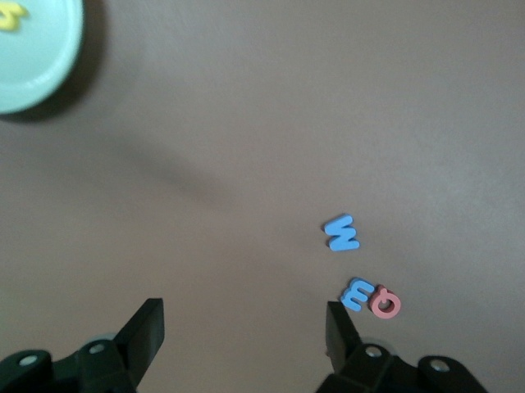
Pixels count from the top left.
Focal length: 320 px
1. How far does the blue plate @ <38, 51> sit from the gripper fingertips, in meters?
0.331 m.
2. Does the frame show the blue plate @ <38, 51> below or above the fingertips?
Above.
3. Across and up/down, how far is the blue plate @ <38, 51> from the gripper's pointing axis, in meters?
0.212 m to the left, then 0.195 m up.
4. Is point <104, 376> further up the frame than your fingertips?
No.
